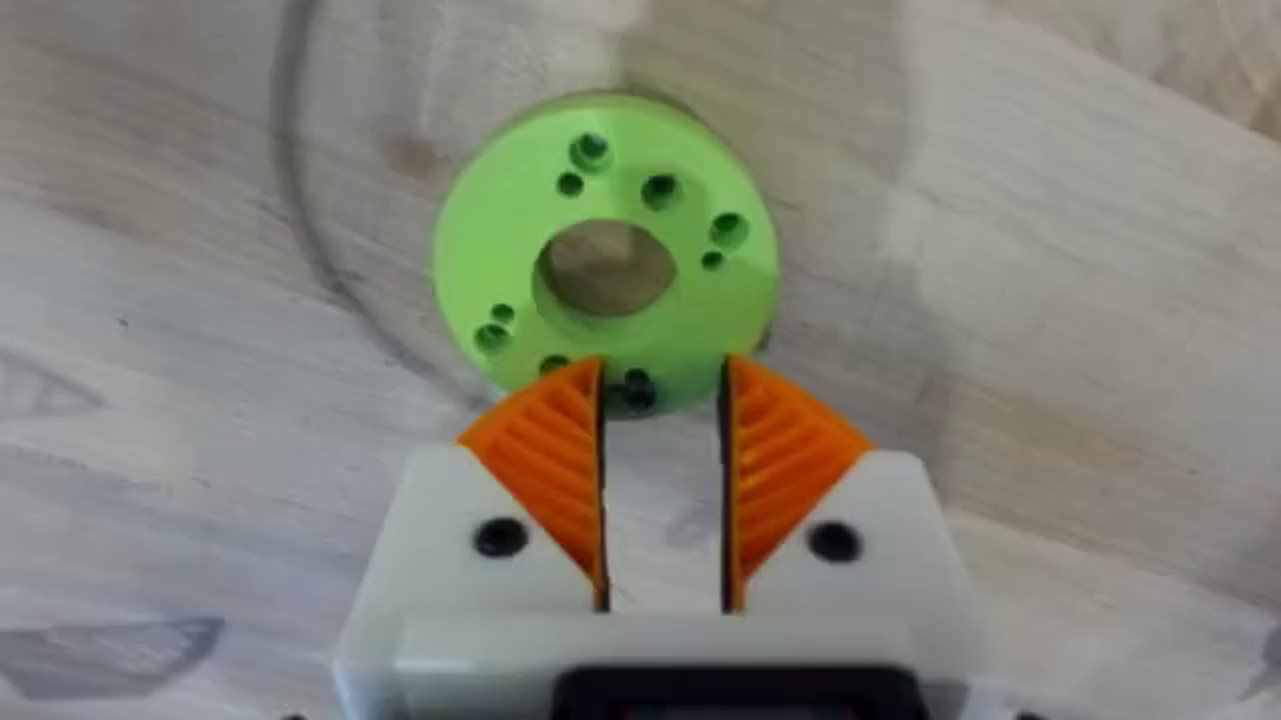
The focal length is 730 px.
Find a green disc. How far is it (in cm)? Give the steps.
Pixel: (607, 157)
Endpoints: (442, 211), (775, 292)
Apparent size = sqrt((775 - 442)^2 + (292 - 211)^2) = 343 px
Physical size ≈ 8.6 cm
Distance = focal length * physical size / apparent size = 730 * 8.6 / 343 = 18.3 cm
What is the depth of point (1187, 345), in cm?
22.1
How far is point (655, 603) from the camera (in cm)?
27.7
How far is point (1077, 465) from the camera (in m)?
0.244
